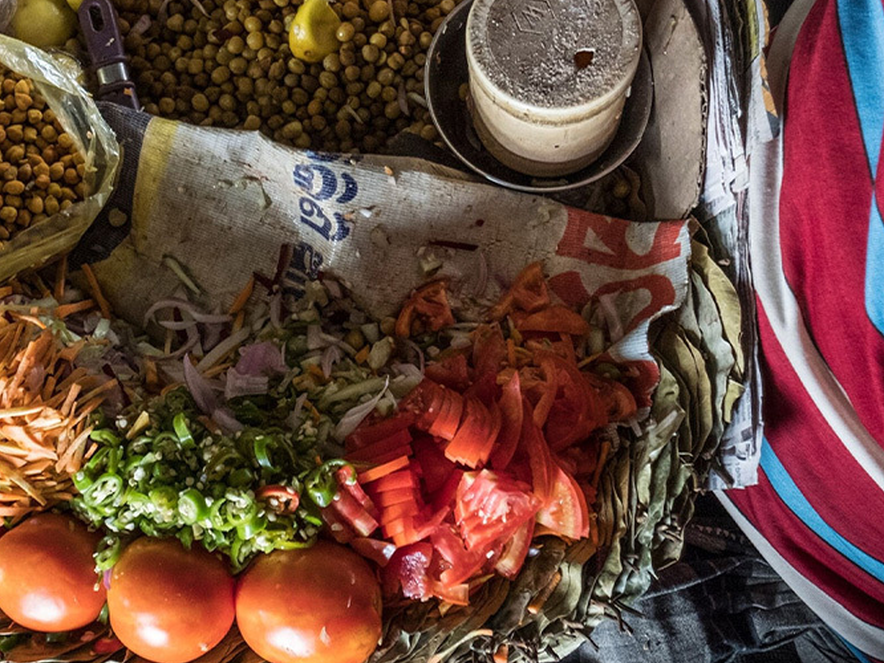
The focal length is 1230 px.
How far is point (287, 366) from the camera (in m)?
0.573
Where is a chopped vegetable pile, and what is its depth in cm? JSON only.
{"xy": [238, 455], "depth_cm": 51.2}
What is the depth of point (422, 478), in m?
0.521
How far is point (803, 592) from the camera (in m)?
0.541
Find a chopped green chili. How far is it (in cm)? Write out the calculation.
Pixel: (206, 484)
Edge pixels: (76, 478), (335, 491)
Size in the image = √((335 - 76)² + (491 - 478)²) = 259 px
Real size ≈ 10.7 cm
Distance from the camera = focal length · real size / size in the image = 1230 · 10.7 / 259 = 50.8 cm
